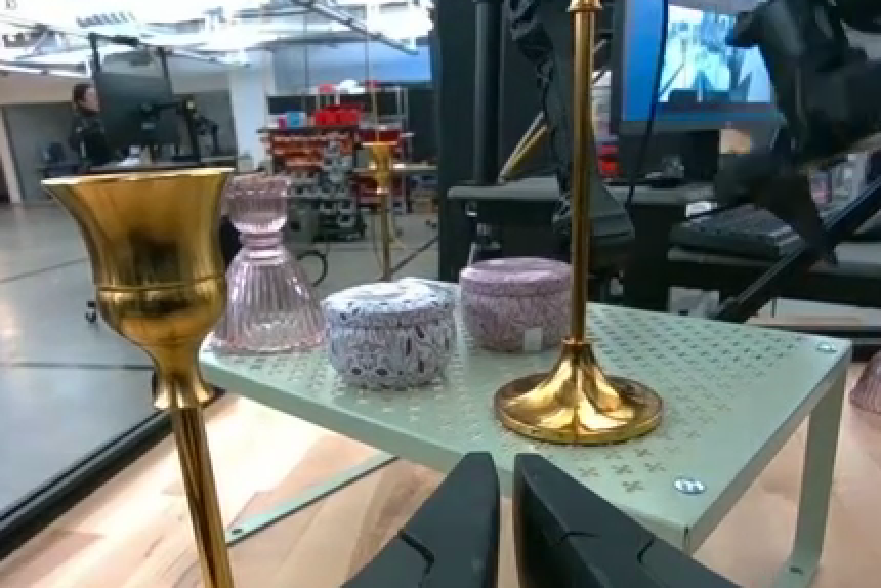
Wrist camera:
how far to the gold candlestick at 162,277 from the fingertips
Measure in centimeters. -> ~7.6 centimeters
